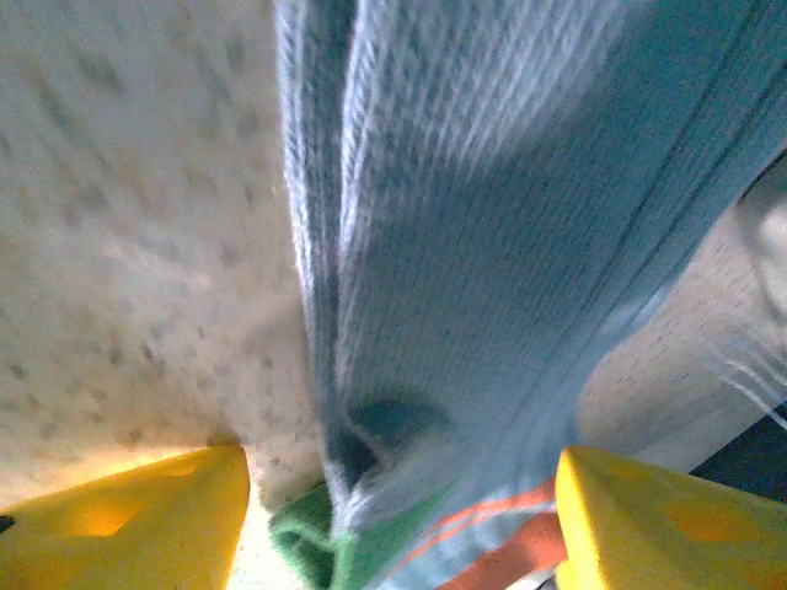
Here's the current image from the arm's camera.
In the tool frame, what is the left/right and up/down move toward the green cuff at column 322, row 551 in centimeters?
Left: 1.9cm; down: 3.8cm
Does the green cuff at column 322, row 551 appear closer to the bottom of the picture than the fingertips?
Yes
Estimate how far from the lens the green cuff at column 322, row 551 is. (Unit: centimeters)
About 11.9cm
